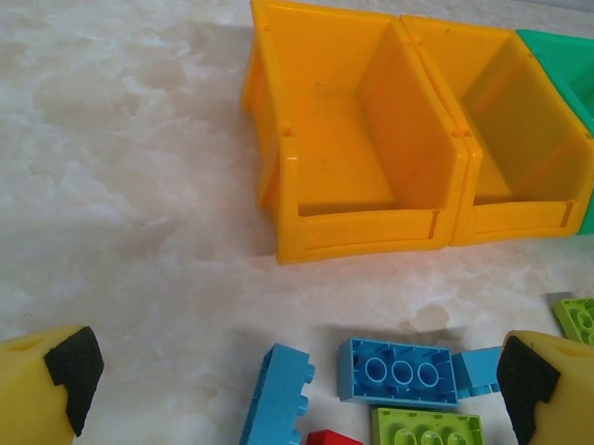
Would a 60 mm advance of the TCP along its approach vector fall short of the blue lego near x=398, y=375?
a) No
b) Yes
b)
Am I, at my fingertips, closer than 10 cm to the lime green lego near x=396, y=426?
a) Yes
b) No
b)
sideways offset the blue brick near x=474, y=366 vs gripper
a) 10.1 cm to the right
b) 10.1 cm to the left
a)
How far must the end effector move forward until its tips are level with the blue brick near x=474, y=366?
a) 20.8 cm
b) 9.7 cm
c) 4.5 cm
b)
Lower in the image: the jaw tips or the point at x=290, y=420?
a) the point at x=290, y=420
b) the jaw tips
a)
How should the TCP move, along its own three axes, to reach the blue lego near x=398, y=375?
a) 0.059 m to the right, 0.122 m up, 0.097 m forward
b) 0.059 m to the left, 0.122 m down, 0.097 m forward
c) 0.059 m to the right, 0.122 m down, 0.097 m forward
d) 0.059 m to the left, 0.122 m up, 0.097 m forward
c)
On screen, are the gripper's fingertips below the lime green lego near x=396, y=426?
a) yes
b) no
b)
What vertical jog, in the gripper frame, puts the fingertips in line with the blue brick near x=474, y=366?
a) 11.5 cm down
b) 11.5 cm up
a)
